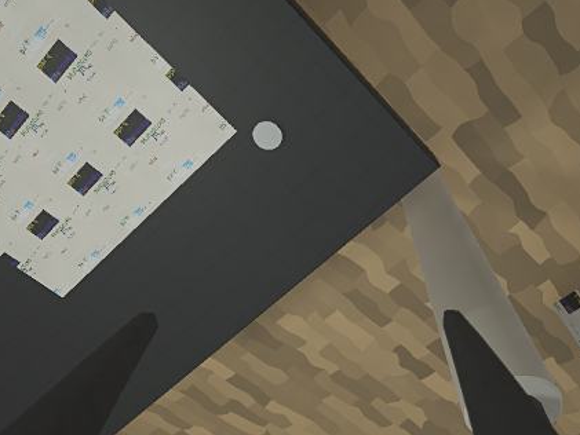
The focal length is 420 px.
Give the depth of the coin seen at (267,135) relative to the camera. Use inches.
Answer:
11.1 in
What's the camera's distance to the point at (273,354)? Use inches.
Answer:
47.7 in
Along the viewing direction, how far away is the point at (547,47)? Use inches.
Answer:
29.8 in
Need depth of the point at (539,187) from the camera. Use inches.
Answer:
35.0 in
What is the true 3D distance from the coin seen at (267,135) to the point at (163,101)? Use inches.
Answer:
2.7 in
what's the real distance the point at (273,354) to the point at (179,36)
Use inches.
Answer:
42.2 in
Depth to the point at (317,225), please. Use inches.
Answer:
12.3 in
